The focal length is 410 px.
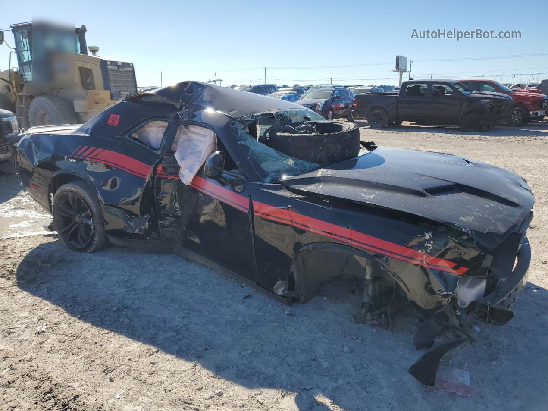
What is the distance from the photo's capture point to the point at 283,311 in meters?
3.16

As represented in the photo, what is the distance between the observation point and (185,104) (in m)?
3.59

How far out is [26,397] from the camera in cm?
235

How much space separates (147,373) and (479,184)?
8.55ft

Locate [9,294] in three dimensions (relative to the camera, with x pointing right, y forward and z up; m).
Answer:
(-2.23, 3.48, -0.75)

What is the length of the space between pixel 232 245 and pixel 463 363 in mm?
1769

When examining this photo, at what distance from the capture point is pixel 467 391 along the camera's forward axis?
7.65 ft

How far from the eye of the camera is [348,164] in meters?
3.33

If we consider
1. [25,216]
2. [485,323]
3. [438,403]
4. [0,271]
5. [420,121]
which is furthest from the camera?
[420,121]

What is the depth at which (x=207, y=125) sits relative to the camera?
3.37 m

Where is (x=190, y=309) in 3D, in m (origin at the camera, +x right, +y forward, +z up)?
(-0.65, 3.22, -0.82)

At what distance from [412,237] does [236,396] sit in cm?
135

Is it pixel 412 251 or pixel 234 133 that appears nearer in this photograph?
pixel 412 251

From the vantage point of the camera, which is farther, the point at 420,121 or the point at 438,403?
the point at 420,121

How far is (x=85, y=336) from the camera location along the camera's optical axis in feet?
9.55

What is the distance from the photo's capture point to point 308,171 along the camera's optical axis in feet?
10.5

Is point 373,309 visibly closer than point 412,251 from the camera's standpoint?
No

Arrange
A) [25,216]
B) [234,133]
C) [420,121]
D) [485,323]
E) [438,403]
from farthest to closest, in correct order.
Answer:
[420,121]
[25,216]
[234,133]
[485,323]
[438,403]

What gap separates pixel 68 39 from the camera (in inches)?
415

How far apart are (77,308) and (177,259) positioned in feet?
3.41

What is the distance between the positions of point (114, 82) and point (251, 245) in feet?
31.1

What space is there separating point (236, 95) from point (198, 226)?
4.29 ft

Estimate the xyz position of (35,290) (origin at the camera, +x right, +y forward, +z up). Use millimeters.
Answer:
(-2052, 3541, -731)
